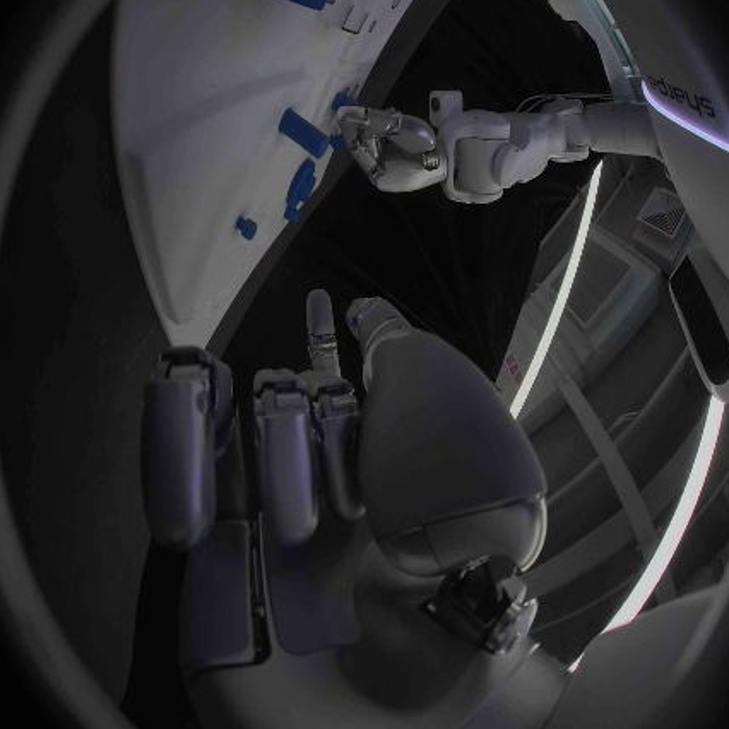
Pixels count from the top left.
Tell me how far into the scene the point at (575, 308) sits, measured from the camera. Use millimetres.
Approximately 1676 mm
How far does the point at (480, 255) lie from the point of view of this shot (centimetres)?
Approximately 85.3 cm
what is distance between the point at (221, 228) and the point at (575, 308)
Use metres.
Approximately 2.705 m
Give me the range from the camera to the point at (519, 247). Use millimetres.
Approximately 906 mm
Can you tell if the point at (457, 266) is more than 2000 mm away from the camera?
No
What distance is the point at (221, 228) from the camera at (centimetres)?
Approximately 13.1 cm
